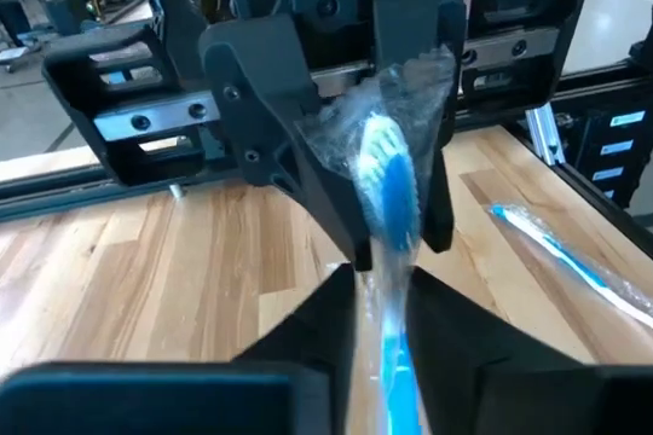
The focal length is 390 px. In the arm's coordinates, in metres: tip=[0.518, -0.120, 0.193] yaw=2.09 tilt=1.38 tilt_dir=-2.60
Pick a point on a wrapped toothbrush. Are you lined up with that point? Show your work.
Wrapped toothbrush: pixel (387, 181)
Where the gripper would land if lowered vertically: (380, 289)
Offset right in the image ≈ 0.004 m
Offset up in the image ≈ -0.003 m
Image right, in the arm's axes = (cos(yaw), sin(yaw)) = (cos(2.09), sin(2.09)) = (-0.496, 0.868)
Image up, in the arm's axes = (-sin(yaw), cos(yaw)) = (-0.868, -0.496)
Move = offset right × image right + offset up × image up = 0.004 × (-0.496, 0.868) + (-0.003) × (-0.868, -0.496) = (0.001, 0.005) m
Goal = tip + move = (0.518, -0.120) + (0.001, 0.005) = (0.519, -0.115) m
Distance to move = √(0.001² + 0.005²) = 0.005 m
Lined up (within 0.02 m)? 0.005 < 0.02, so yes
